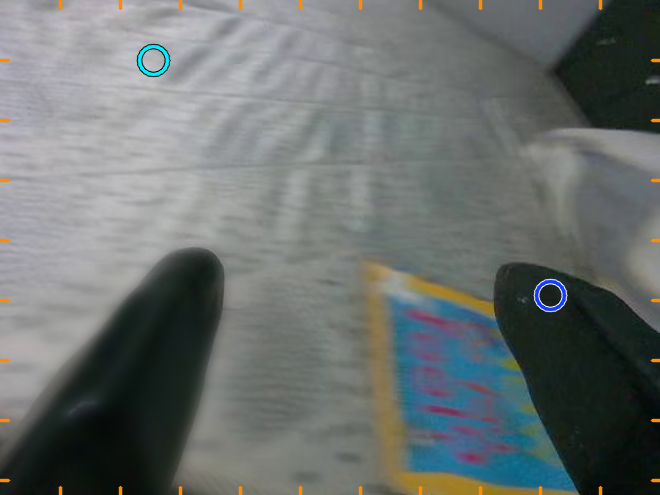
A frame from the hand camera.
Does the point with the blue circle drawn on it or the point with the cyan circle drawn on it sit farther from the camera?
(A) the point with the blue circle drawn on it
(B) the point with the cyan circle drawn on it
(B) the point with the cyan circle drawn on it

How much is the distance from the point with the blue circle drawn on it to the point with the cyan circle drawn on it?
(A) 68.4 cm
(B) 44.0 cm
(B) 44.0 cm

